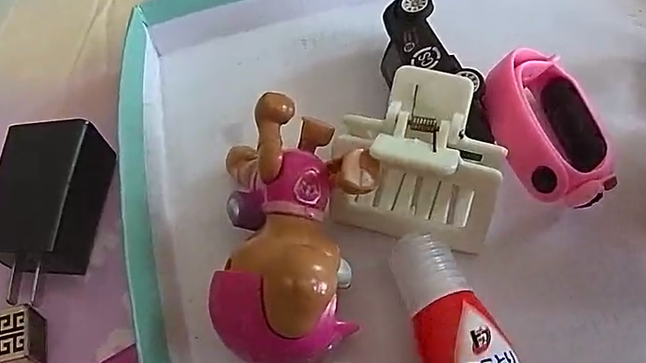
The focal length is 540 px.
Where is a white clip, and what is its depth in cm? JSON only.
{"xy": [423, 167], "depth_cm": 13.5}
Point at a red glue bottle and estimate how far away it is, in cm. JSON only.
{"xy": [471, 333], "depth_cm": 14.0}
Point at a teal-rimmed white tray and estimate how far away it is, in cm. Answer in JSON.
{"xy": [141, 133], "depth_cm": 17.3}
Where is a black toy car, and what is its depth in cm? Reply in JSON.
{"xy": [418, 45], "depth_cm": 17.8}
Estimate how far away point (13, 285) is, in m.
0.157
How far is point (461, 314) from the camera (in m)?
0.143
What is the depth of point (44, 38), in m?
0.222
